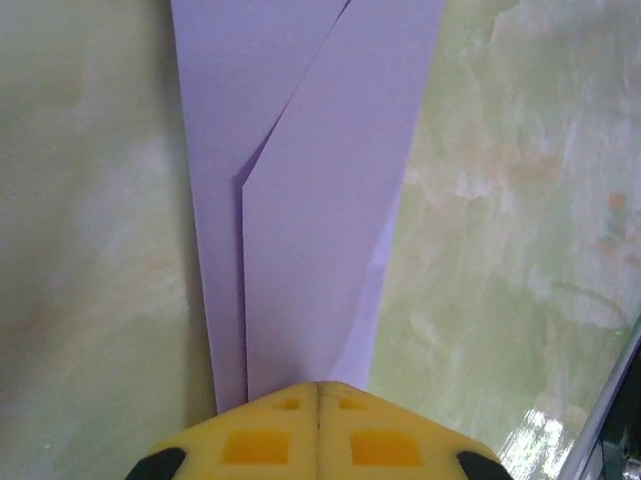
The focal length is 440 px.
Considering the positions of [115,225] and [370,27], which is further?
[370,27]

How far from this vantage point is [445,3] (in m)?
0.120

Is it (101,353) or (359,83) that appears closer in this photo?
(101,353)

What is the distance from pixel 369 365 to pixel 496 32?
11.2cm

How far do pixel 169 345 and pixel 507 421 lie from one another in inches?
5.89

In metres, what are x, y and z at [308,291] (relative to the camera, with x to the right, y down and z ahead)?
(-0.003, 0.011, 0.090)

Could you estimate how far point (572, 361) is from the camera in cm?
22.0

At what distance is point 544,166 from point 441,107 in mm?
76

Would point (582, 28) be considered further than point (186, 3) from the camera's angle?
Yes

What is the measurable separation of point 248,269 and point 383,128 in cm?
4.7

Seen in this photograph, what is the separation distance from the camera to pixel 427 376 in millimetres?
129

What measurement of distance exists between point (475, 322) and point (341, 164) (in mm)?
83

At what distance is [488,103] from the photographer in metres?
0.140

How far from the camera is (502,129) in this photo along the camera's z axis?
0.148 m

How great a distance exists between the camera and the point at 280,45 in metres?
0.081

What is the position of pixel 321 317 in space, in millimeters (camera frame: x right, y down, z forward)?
(0, 17, 94)

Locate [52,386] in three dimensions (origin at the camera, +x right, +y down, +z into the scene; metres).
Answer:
(-0.039, 0.021, 0.062)

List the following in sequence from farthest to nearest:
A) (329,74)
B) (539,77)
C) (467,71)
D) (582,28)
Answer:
(582,28) > (539,77) > (467,71) > (329,74)

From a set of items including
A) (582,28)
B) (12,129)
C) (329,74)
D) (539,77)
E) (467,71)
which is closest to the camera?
(12,129)

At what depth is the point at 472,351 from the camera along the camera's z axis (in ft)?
0.479

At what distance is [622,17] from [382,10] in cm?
20.4

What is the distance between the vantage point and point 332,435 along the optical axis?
6.8 cm

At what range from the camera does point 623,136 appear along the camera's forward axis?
0.248 m
